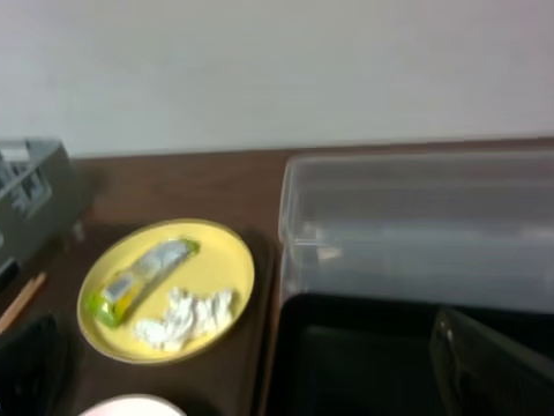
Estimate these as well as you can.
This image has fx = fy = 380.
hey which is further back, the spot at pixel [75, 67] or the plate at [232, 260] The spot at pixel [75, 67] is farther.
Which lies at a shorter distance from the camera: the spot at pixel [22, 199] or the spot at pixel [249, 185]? The spot at pixel [22, 199], by the look of it.
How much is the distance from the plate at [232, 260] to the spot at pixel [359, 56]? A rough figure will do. Looks like 13 in.
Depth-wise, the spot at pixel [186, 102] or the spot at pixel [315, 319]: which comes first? The closer one is the spot at pixel [315, 319].
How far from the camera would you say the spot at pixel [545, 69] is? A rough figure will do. Maybe 21 in.
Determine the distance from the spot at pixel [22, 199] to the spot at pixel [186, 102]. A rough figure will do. It comes to 11 in.
